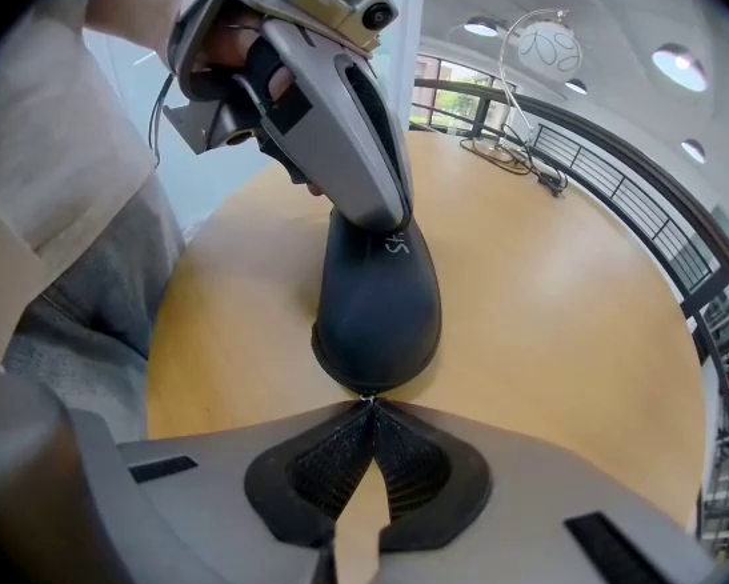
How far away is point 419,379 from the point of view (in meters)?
0.117

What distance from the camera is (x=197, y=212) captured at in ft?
5.441

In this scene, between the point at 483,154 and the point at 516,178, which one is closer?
the point at 516,178

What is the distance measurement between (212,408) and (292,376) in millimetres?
60

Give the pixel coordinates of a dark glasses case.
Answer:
[379,302]

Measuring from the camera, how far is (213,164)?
1.427 m

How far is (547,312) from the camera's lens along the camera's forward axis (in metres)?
0.144

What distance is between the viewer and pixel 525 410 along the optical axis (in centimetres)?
9.9

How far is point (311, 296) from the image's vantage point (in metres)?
0.155

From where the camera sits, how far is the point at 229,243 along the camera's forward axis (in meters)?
0.199

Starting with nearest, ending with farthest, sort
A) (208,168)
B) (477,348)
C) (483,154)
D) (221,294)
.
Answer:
(477,348) < (221,294) < (483,154) < (208,168)

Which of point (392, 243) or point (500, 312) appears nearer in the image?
point (392, 243)

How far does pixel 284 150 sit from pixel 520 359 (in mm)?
191

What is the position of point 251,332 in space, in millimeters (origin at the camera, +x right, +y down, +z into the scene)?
(-83, 29, 136)

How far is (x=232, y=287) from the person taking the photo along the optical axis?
0.532 ft

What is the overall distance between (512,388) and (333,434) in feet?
0.393

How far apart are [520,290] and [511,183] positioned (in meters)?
0.294

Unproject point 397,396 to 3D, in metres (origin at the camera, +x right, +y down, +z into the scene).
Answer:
(0.020, 0.062, 0.111)
